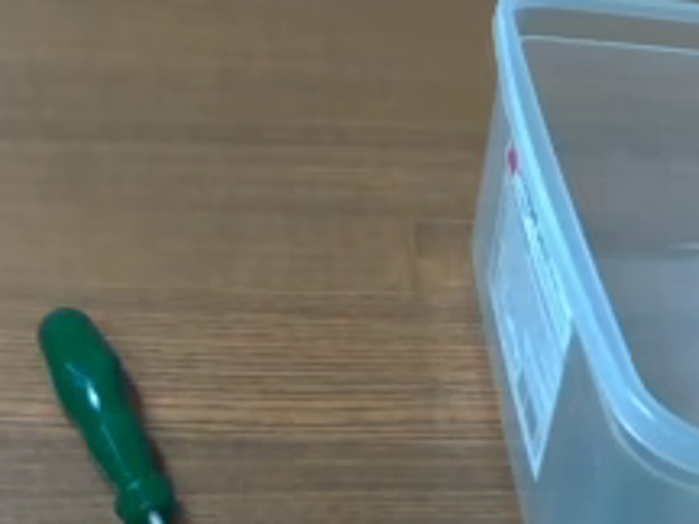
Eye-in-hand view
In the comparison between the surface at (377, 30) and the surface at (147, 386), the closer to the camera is the surface at (147, 386).
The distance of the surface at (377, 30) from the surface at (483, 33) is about 53 millimetres.
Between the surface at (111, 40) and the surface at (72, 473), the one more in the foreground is the surface at (72, 473).
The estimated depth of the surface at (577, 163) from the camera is 359 millimetres.
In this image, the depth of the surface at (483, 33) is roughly 497 millimetres.
